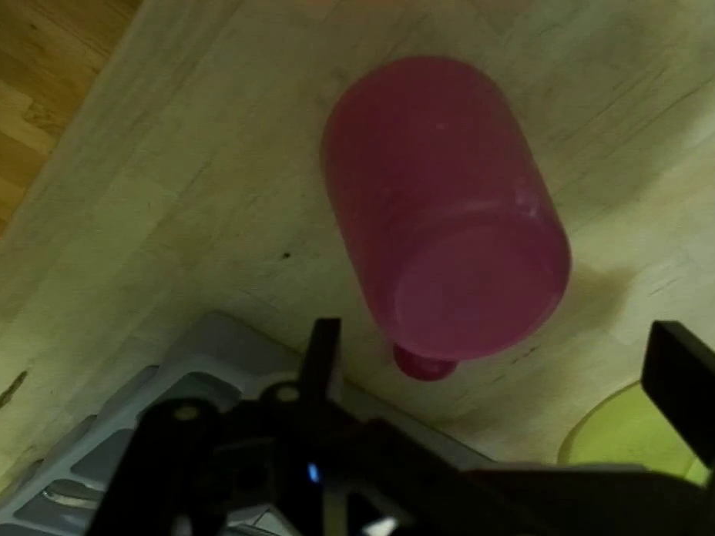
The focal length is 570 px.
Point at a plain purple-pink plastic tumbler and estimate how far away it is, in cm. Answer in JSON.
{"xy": [454, 236], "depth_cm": 14.1}
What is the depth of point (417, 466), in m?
0.09
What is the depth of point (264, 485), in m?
0.12
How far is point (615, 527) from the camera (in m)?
0.08
